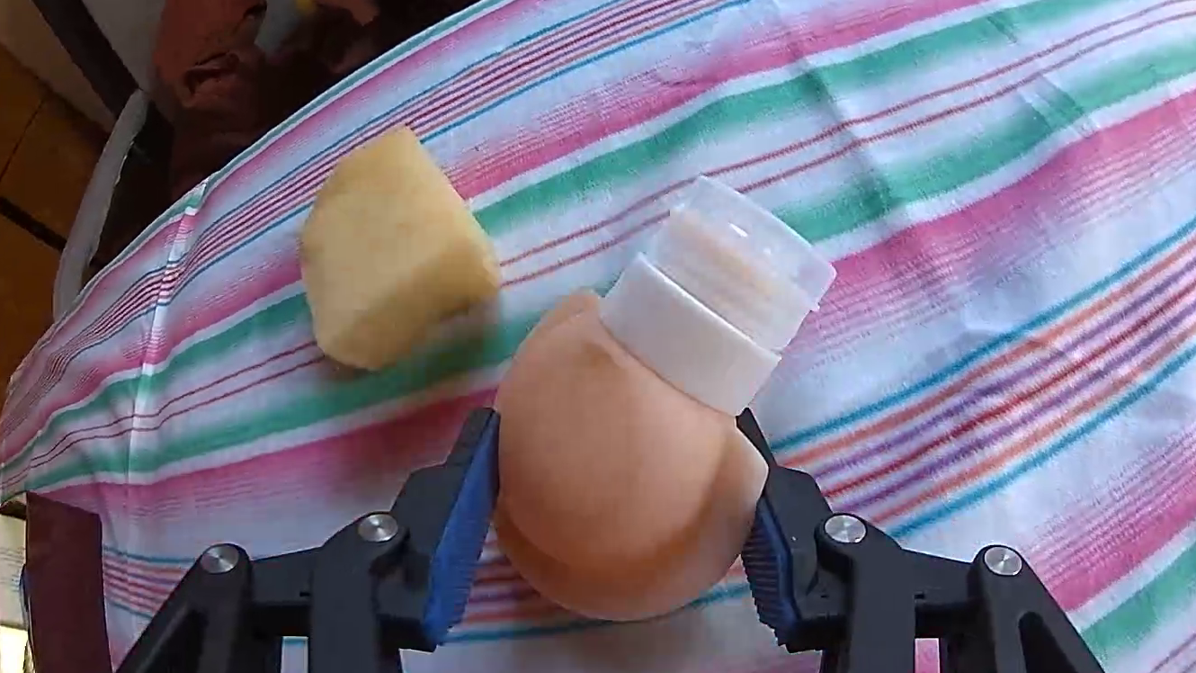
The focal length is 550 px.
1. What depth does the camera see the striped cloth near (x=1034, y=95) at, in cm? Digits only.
13.0
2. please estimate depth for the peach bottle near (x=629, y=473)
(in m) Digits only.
0.091
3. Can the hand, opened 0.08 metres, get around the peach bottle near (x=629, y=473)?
Yes
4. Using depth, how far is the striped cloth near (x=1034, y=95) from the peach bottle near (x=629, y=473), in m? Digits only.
0.165
